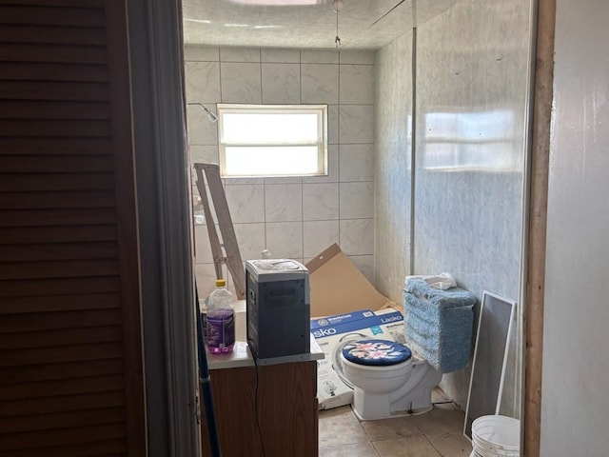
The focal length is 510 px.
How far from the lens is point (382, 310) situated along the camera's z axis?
3.90m

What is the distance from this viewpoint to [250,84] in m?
4.05

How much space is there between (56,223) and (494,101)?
2.16 metres

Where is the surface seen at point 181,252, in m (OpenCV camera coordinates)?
(-0.25, 0.05, 1.03)

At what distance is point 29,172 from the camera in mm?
890

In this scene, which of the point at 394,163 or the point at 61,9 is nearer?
the point at 61,9

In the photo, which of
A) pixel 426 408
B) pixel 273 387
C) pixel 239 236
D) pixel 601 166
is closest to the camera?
pixel 601 166

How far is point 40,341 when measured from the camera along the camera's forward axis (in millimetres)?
926

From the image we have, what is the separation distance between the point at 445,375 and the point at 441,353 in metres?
0.51

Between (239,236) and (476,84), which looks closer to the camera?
(476,84)

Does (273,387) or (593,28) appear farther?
(273,387)

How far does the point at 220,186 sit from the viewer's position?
2.42 meters

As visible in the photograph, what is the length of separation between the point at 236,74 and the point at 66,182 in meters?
3.32

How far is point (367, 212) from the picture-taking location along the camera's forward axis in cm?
441

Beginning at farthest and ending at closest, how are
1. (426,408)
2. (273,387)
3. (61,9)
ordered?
(426,408) > (273,387) > (61,9)

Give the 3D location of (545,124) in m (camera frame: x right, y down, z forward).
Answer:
(0.66, -0.29, 1.40)

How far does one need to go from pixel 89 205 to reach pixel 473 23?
2380mm

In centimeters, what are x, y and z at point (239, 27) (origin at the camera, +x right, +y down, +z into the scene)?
(-43, -133, 338)

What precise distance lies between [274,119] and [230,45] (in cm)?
67

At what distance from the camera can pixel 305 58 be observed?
4.11m

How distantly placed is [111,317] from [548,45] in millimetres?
1283

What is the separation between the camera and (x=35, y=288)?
91 cm

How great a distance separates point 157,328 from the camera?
1043mm
